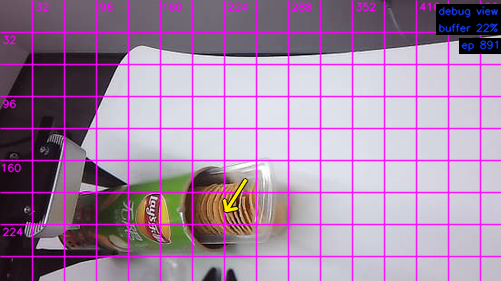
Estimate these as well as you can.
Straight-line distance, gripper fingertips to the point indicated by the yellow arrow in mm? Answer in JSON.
{"answer_mm": 196}

